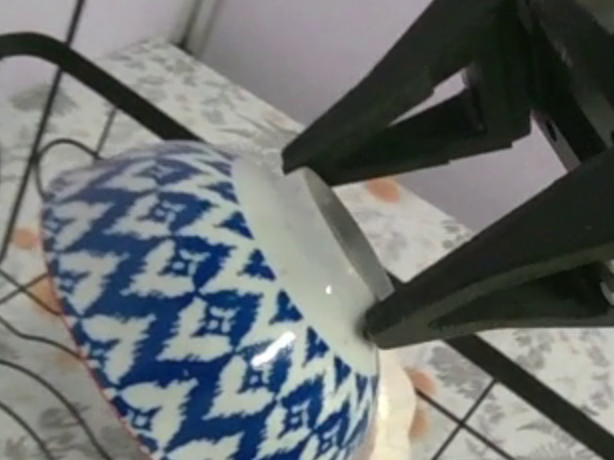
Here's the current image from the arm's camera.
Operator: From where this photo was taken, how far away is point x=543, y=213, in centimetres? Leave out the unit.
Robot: 19.9
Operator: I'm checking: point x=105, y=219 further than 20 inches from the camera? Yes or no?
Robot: no
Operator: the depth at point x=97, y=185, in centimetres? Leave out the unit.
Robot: 21.3
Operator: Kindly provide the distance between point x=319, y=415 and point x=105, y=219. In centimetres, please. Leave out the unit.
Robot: 6.8
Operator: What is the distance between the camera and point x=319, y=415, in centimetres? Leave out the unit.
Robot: 20.6
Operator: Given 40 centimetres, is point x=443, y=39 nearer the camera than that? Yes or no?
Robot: yes
